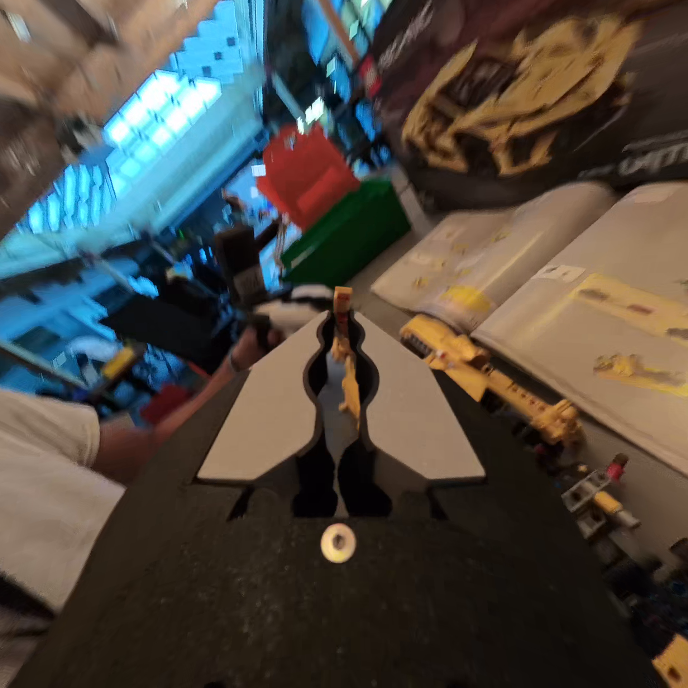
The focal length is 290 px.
Input: Which one's nearer, the point at (603,452) or the point at (553,295)? Tell me briefly.
Output: The point at (603,452) sits closer.
Input: How much is the distance from the point at (406,95) to the point at (603,452) (centimetres)? Tell me briefly.
Output: Roughly 48.0 centimeters.
Input: Compared with the point at (406,95), is the point at (438,394) closer to the camera? Answer yes or no.
Output: Yes.
